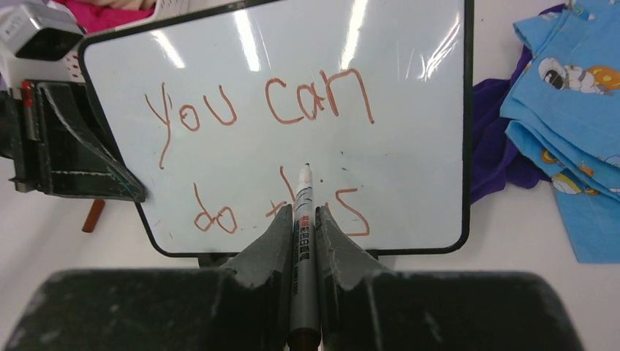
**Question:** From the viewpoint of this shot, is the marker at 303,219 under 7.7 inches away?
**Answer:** Yes

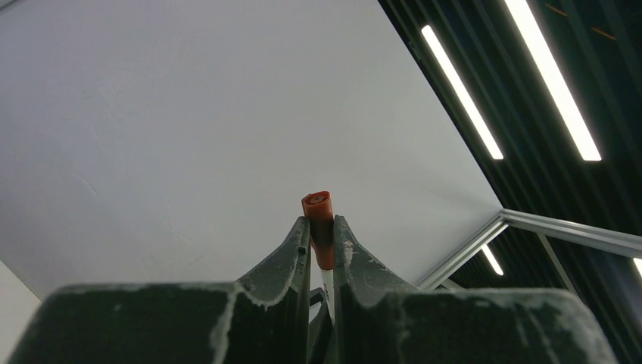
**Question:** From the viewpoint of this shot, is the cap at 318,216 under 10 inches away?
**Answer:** Yes

